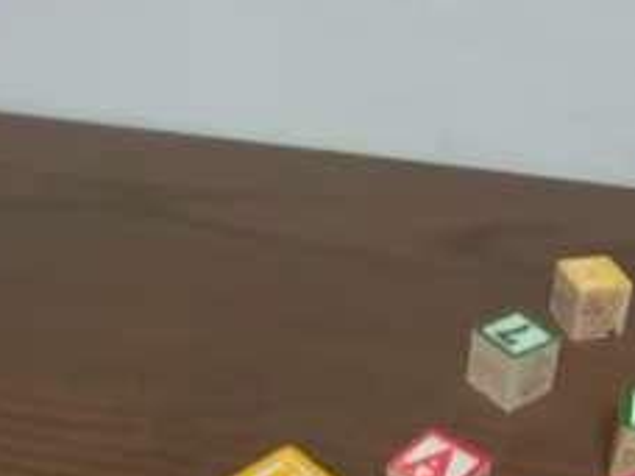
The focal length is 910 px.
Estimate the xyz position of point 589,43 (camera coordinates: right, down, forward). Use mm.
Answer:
(171, -122, 564)

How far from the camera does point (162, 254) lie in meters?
0.515

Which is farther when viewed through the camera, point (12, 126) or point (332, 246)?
point (12, 126)

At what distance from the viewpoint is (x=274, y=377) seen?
420 mm

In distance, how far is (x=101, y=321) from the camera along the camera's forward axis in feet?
1.513

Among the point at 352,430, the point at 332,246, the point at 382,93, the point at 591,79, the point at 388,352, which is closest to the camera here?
the point at 352,430

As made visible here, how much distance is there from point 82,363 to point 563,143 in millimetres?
341

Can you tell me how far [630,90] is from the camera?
572mm

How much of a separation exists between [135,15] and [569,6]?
0.917ft

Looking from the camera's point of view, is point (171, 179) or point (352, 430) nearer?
point (352, 430)

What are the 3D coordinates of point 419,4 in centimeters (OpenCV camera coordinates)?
(6.5, -14.5, 58.0)

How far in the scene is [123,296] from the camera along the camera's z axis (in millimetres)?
479

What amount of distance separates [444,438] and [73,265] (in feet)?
0.819

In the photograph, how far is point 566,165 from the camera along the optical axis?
605 mm

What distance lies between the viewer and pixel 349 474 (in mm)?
364

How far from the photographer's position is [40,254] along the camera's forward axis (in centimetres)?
51.5

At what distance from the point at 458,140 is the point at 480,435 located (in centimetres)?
28.0

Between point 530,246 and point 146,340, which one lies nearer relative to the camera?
point 146,340

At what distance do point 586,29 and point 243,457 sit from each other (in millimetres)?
351

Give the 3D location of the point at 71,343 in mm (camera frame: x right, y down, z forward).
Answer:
(-114, 51, 445)

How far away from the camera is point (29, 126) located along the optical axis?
2.175ft

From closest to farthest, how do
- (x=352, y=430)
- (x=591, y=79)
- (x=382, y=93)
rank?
(x=352, y=430) → (x=591, y=79) → (x=382, y=93)

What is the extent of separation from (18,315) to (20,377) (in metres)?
0.050
